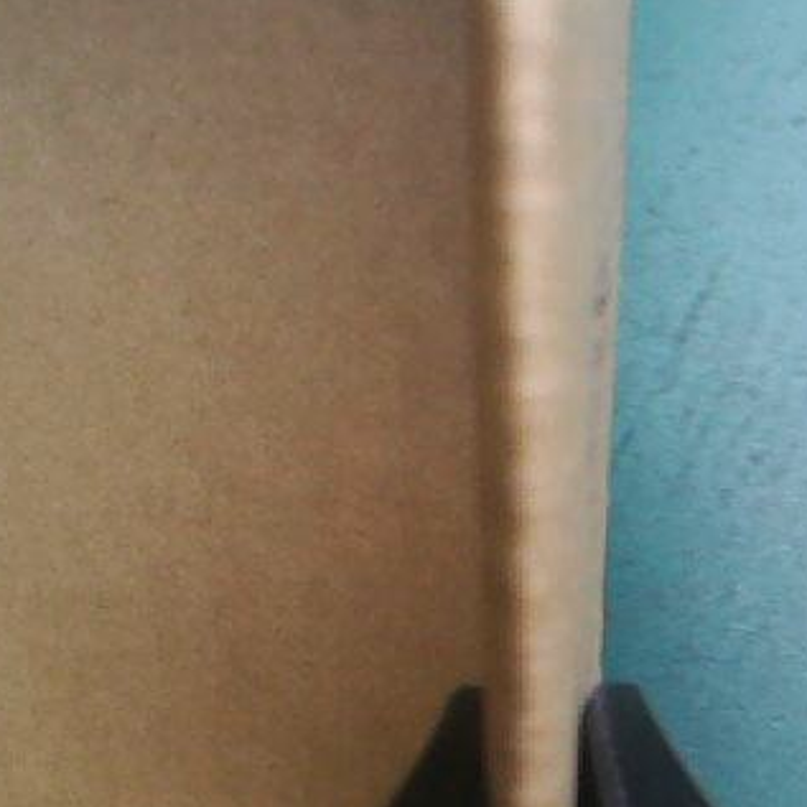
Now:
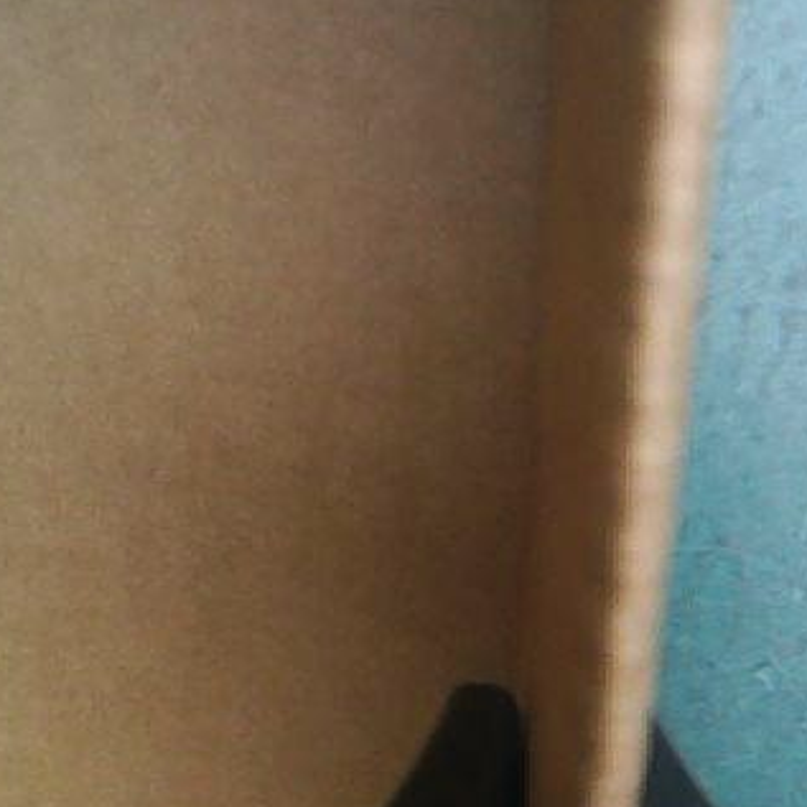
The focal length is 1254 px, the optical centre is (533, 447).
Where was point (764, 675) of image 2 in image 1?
[778, 728]
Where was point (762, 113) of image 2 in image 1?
out of view
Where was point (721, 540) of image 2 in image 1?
[766, 630]
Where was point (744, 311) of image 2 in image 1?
out of view
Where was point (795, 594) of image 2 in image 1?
out of view
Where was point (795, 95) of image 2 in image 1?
out of view
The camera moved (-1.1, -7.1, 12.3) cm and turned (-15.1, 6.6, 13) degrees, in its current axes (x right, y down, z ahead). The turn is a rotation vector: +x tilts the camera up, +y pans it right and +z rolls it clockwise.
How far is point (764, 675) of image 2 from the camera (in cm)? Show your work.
Match in image 1: (778, 728)
Lens distortion: small
Corrected for the turn = (778, 728) rotated by (15.1, -6.6, -13) degrees = (646, 350)
Shift in y = 350 - 675 = -325 px
Pixels from centre = 350 - 447 = -97 px
Depth = (focal length × move down - pixels from centre × move ahead) / shift = (1254 × (-7.1) - (-97) × 12.3) / (-325) = (-8903.4 - (-1193.1)) / (-325) = -7710.3 / (-325) = 23.7 cm
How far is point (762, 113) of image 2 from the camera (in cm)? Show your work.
Match in image 1: out of view, so can't triangulate
Depth ≈ 22.9 cm
